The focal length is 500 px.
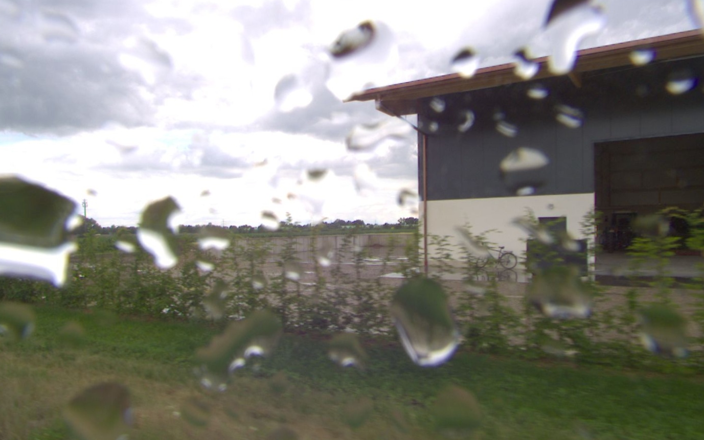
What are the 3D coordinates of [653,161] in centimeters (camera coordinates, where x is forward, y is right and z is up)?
(3907, 2243, 414)

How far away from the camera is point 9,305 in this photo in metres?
11.8

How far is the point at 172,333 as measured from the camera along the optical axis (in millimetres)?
8844

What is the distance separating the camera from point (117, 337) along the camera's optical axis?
888cm

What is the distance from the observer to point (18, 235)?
521 inches

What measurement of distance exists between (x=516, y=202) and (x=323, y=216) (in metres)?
16.5

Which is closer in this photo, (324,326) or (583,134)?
(324,326)

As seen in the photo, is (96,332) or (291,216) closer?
(291,216)

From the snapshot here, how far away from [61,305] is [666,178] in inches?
1608

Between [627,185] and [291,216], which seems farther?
[627,185]

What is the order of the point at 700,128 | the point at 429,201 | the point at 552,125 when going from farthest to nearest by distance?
1. the point at 429,201
2. the point at 552,125
3. the point at 700,128

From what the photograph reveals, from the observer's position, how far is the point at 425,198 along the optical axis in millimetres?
24180

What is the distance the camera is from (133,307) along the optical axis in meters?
10.2

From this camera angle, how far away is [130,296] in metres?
10.4

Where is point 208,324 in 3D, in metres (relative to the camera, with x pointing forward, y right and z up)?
(9.16, -2.68, -1.87)

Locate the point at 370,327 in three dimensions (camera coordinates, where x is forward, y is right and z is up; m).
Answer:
(7.63, 0.28, -1.58)

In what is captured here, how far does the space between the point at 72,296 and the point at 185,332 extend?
454cm

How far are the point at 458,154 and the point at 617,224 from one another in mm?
15478

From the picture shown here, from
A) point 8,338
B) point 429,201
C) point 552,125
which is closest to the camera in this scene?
point 8,338

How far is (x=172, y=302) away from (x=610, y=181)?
127 ft

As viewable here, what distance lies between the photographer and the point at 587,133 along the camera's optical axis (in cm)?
2110

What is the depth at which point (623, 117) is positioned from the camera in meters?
20.6

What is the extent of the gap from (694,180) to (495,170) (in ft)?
77.7
